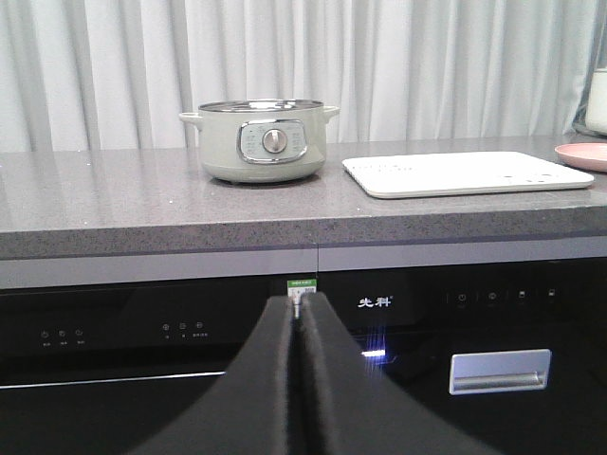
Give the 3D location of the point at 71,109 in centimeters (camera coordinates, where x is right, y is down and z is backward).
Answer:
(-56.9, -26.1, -123.1)

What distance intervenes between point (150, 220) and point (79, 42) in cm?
75.7

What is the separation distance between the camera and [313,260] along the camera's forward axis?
2.266 feet

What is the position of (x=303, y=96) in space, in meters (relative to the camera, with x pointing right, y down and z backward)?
(0.034, -0.296, -1.227)

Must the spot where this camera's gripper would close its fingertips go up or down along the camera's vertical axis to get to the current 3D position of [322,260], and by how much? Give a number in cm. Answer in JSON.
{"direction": "down", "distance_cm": 4.4}

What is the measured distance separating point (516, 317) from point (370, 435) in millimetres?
771

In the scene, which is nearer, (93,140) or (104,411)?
(104,411)

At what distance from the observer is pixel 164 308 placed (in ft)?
2.287

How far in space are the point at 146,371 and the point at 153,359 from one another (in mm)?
19

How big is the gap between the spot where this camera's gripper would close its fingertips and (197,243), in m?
0.560

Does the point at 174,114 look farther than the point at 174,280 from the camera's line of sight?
Yes

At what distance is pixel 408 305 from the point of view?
72.3cm

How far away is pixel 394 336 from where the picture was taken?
2.422 feet

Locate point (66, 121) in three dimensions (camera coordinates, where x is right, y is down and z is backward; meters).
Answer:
(-0.585, -0.231, -1.240)

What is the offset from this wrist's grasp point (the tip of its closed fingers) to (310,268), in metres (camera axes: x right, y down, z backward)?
(0.029, 0.057, -0.574)

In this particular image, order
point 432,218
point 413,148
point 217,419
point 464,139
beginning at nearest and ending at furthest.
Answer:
1. point 217,419
2. point 432,218
3. point 413,148
4. point 464,139

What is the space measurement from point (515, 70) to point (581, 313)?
75.2 centimetres

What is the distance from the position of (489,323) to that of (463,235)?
0.166 metres

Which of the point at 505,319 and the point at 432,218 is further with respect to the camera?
the point at 505,319

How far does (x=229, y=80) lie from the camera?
1.237m

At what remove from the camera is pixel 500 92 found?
126.6 cm

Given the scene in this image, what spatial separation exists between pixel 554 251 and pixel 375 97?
668 mm

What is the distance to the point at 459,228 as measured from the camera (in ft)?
2.216

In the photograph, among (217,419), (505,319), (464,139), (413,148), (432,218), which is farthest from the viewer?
(464,139)

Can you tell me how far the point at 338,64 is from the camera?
122.0 centimetres

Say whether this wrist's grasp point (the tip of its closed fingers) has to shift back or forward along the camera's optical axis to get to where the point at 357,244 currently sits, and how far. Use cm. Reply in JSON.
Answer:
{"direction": "forward", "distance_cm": 56.0}

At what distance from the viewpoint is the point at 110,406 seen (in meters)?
0.724
